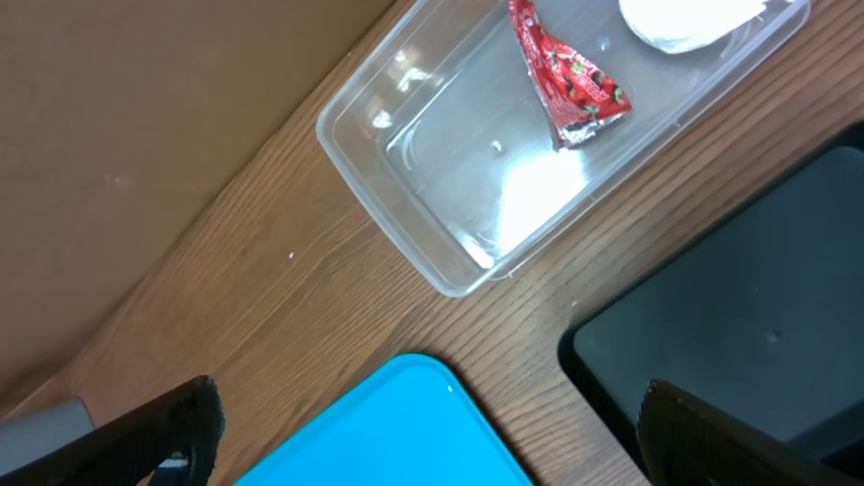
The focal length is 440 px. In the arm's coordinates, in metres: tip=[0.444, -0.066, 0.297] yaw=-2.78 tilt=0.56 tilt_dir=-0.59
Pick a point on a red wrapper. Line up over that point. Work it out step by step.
Red wrapper: at (567, 74)
Going straight down, the gripper lands at: (549, 287)
Error right in the image ≈ 0.017 m
Error up in the image ≈ 0.178 m
Image right, in the arm's axes = (cos(yaw), sin(yaw)) = (cos(-2.78), sin(-2.78)) = (-0.935, -0.354)
Image up, in the arm's axes = (-sin(yaw), cos(yaw)) = (0.354, -0.935)
Move = error right × image right + error up × image up = 0.017 × (-0.935, -0.354) + 0.178 × (0.354, -0.935) = (0.047, -0.172) m
New position = tip + move = (0.444, -0.066) + (0.047, -0.172) = (0.491, -0.238) m
Distance to move = √(0.047² + (-0.172)²) = 0.178 m
Lined up before moving (within 0.02 m)? 0.178 ≥ 0.02, so no
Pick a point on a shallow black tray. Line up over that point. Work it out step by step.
Shallow black tray: at (756, 324)
Going straight down, the gripper lands at: (549, 287)
Error right in the image ≈ 0.152 m
Error up in the image ≈ -0.022 m
Image right, in the arm's axes = (cos(yaw), sin(yaw)) = (cos(-2.78), sin(-2.78)) = (-0.935, -0.354)
Image up, in the arm's axes = (-sin(yaw), cos(yaw)) = (0.354, -0.935)
Move = error right × image right + error up × image up = 0.152 × (-0.935, -0.354) + (-0.022) × (0.354, -0.935) = (-0.150, -0.033) m
New position = tip + move = (0.444, -0.066) + (-0.150, -0.033) = (0.294, -0.099) m
Distance to move = √((-0.150)² + (-0.033)²) = 0.154 m
Lined up before moving (within 0.02 m)? 0.154 ≥ 0.02, so no
